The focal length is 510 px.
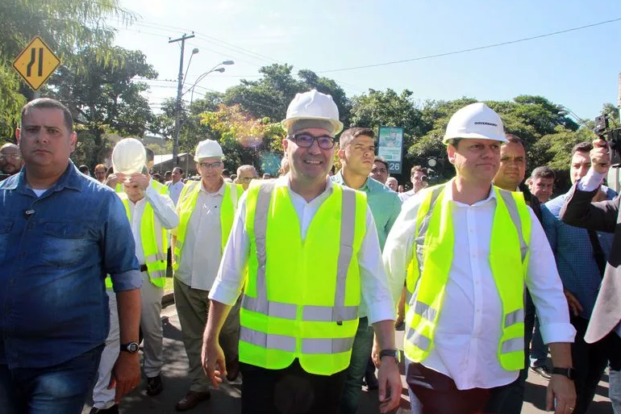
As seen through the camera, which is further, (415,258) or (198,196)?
(198,196)

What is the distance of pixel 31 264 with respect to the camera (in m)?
2.41

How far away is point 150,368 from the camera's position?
15.6 feet

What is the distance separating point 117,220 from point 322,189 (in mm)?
1101

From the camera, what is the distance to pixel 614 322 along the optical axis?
2.95 meters

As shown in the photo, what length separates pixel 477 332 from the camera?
252cm

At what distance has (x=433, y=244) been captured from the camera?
2673 mm

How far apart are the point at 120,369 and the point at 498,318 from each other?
1.98 meters

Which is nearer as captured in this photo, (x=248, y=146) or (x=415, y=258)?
(x=415, y=258)

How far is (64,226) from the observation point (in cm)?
249

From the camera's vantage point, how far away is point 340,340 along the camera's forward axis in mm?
2531

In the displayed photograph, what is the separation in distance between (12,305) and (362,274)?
1.71 m

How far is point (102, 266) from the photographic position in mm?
2732

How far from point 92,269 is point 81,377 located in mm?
531

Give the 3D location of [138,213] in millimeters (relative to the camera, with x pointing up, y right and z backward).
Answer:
(-59, -1593, -4675)

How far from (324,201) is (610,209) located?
2.02m

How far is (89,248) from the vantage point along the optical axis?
2.57m

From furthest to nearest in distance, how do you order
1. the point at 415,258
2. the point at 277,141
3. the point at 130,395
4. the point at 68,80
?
the point at 68,80, the point at 277,141, the point at 130,395, the point at 415,258

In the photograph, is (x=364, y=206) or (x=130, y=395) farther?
(x=130, y=395)

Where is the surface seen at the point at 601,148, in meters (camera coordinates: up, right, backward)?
(0.36, 1.80, -3.14)

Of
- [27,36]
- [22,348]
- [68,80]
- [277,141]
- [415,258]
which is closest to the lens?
[22,348]

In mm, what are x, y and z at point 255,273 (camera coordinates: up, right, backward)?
(-343, -283, -2595)

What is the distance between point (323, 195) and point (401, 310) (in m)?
1.96
